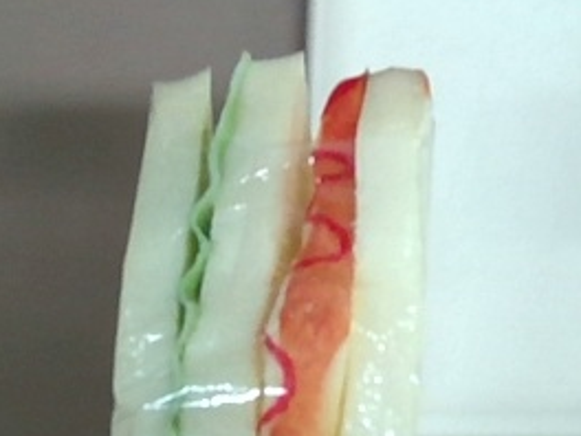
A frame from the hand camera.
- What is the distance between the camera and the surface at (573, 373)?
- 34.3 centimetres
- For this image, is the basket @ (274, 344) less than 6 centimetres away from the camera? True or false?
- I can't see the basket here.
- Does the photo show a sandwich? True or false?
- True
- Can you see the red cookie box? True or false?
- False
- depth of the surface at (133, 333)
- 12.1 centimetres
